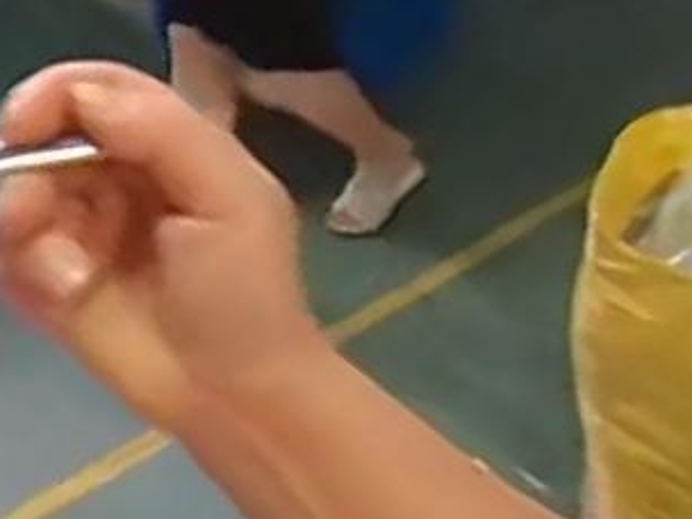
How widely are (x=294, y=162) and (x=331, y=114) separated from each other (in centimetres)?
11.8

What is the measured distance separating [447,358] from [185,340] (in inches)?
72.81

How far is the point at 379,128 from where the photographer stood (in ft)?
7.741

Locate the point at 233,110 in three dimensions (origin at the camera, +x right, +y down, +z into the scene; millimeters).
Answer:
(-184, -246, 2241)

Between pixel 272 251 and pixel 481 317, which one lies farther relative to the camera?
pixel 481 317

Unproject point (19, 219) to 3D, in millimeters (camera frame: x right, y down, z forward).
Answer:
(-84, -10, 356)

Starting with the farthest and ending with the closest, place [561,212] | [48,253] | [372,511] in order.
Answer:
[561,212]
[372,511]
[48,253]

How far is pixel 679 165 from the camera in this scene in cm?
126.0

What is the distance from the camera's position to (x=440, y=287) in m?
2.200

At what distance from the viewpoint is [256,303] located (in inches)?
14.48

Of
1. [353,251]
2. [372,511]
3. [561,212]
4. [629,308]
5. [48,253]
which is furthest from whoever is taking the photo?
[353,251]

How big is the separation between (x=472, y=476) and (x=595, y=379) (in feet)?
2.411

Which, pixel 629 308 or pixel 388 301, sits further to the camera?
pixel 388 301

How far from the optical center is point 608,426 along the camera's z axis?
1143mm

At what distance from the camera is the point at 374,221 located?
8.162 ft

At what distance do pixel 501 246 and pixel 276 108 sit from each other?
17.55 inches

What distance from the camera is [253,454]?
15.28 inches

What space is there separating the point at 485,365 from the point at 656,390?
1.148 metres

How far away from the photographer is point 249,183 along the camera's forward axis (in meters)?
0.369

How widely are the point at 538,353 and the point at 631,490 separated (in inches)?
42.86

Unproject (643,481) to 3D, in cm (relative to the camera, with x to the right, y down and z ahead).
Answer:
(25.2, 18.9, 112.5)

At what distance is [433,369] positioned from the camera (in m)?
2.217

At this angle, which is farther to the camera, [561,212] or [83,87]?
[561,212]
